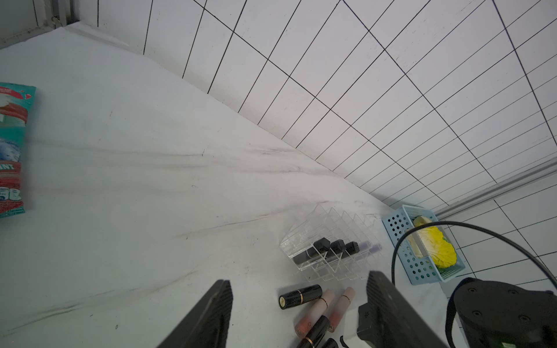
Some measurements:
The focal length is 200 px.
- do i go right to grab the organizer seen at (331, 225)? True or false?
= True.
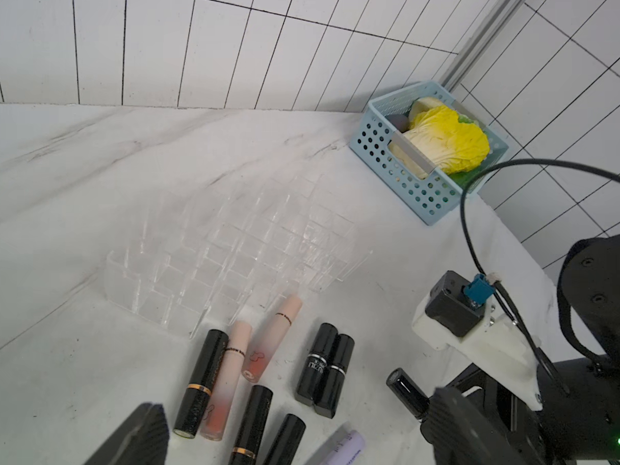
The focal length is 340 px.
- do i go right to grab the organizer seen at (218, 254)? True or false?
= False.
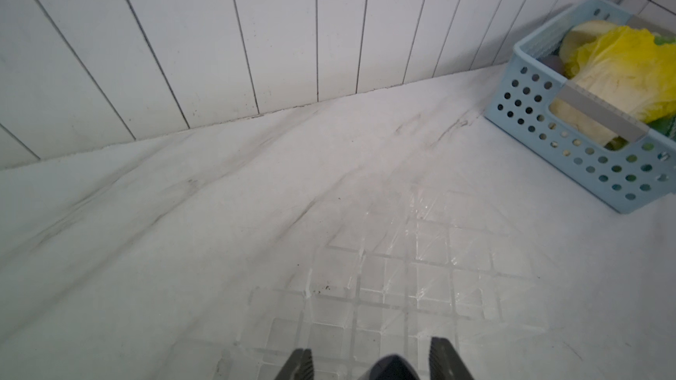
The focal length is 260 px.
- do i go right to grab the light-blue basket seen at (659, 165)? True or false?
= True.
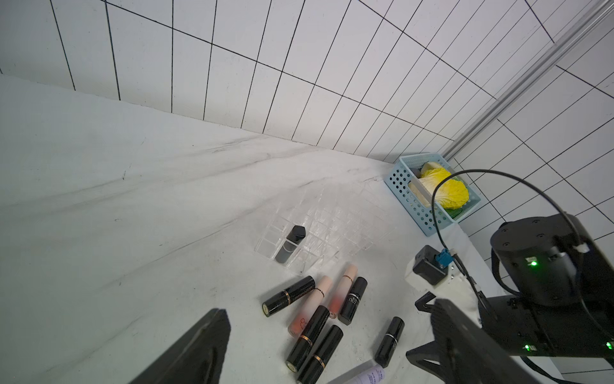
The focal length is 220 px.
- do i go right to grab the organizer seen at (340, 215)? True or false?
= True.
